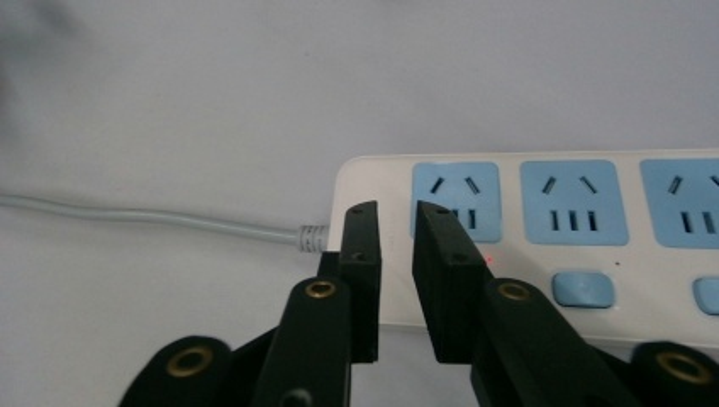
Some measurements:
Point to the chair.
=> Chair not visible.
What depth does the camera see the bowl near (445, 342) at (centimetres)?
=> Not in frame.
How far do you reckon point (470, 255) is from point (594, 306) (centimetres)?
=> 7.2
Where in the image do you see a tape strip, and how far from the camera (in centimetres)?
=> No tape strip visible.
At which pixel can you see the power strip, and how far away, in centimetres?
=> (543, 229), 13.2 centimeters
